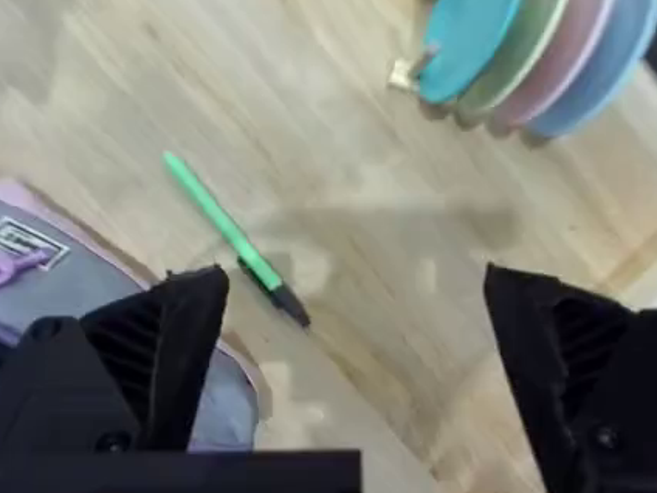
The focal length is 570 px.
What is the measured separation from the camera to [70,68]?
37.1 cm

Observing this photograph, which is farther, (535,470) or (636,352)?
(535,470)

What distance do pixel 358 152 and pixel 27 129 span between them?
0.700 ft

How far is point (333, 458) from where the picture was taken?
10.3 centimetres

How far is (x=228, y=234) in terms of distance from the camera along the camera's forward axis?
14.75 inches

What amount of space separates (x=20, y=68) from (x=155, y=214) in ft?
0.41

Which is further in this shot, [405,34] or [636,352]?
[405,34]

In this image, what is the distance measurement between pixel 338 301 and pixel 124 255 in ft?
0.47

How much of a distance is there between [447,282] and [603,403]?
0.28 meters

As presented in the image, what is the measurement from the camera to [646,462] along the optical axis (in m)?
0.10

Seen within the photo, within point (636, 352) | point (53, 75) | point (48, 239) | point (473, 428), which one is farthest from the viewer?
point (473, 428)

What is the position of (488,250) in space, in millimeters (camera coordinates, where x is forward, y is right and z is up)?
(395, 113, -3)

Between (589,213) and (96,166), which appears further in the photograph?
(589,213)

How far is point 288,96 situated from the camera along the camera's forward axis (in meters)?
0.38

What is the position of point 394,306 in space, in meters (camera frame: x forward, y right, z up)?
(0.390, 0.046, -0.041)

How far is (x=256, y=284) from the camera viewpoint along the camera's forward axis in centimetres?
37.8

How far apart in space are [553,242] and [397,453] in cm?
18.5

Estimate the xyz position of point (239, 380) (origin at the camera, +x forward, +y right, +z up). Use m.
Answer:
(0.339, -0.052, -0.079)

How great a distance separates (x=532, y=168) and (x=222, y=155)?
0.22 meters

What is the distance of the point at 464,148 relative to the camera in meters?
0.39

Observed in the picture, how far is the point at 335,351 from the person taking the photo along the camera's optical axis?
38.7 cm

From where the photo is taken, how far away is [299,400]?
38.6 cm

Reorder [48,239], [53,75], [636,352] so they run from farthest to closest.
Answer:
1. [53,75]
2. [48,239]
3. [636,352]
